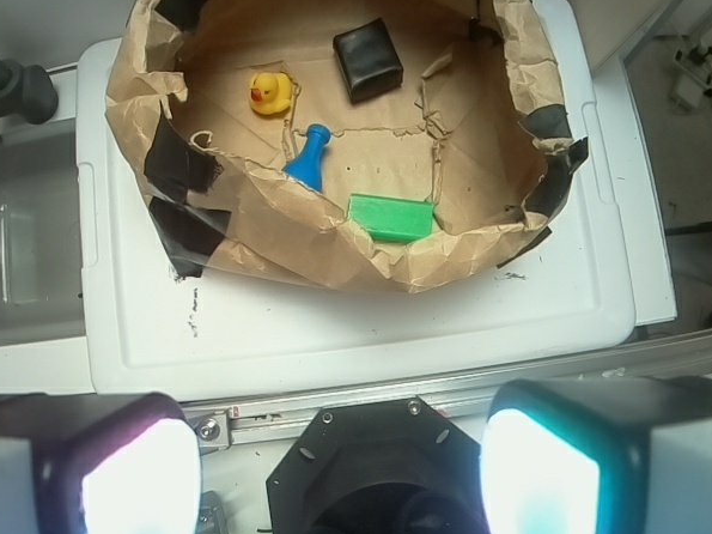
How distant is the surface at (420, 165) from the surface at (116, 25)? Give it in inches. 10.8 in or so.
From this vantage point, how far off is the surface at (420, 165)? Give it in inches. 11.6 in from the camera.
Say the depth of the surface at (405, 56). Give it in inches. 11.9 in, roughly.
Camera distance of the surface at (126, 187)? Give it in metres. About 0.293 m.
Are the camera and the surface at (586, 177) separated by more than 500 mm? no
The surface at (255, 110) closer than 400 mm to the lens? yes
